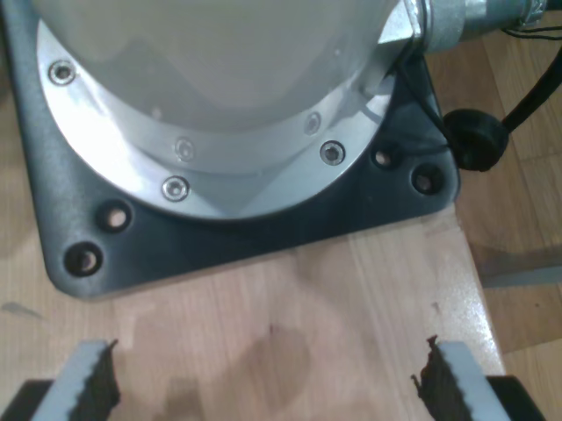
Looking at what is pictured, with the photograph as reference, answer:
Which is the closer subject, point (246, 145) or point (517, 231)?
point (246, 145)

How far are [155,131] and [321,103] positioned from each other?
0.051m

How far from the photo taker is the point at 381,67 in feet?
0.566

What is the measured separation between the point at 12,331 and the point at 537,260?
1028mm

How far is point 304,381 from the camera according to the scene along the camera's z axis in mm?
186

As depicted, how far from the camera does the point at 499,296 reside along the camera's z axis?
100.9cm

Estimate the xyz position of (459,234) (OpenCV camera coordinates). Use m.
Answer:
(0.066, 0.008, 0.201)

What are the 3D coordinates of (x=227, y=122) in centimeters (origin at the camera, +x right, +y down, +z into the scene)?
(-1.3, -2.3, 13.1)

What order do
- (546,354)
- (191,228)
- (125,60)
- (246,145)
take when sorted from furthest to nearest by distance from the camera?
1. (546,354)
2. (191,228)
3. (246,145)
4. (125,60)

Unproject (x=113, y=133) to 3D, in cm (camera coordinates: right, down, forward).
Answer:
(-5.5, -2.6, 17.5)

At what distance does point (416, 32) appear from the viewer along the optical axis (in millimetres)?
159

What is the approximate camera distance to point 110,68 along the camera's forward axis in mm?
114

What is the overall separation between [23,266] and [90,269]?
0.023 metres

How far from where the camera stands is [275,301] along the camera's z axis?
18.9cm

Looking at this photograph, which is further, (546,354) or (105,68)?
(546,354)

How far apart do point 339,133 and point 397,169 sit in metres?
0.029

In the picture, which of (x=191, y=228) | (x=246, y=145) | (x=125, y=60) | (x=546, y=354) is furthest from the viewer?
(x=546, y=354)

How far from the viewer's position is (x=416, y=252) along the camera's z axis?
198 mm

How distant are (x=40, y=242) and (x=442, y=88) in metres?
0.984

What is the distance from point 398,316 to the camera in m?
0.194

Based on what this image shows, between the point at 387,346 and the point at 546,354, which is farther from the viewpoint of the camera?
the point at 546,354

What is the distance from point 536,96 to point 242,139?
0.753 ft

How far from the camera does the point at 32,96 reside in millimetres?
184
